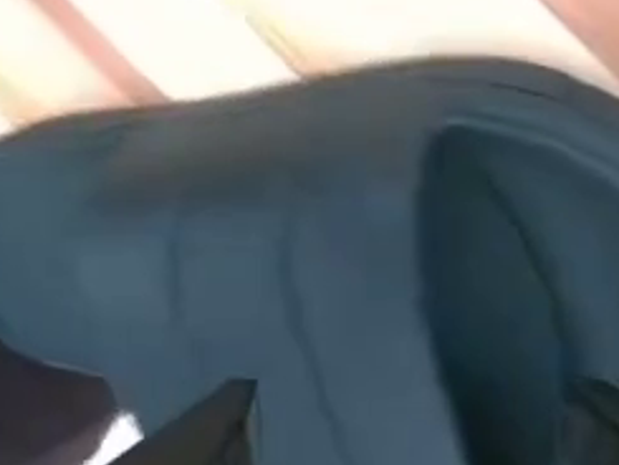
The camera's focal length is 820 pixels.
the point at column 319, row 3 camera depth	17.7 cm.
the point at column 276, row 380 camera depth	17.5 cm.
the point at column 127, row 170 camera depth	19.4 cm.
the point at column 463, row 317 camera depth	15.8 cm.
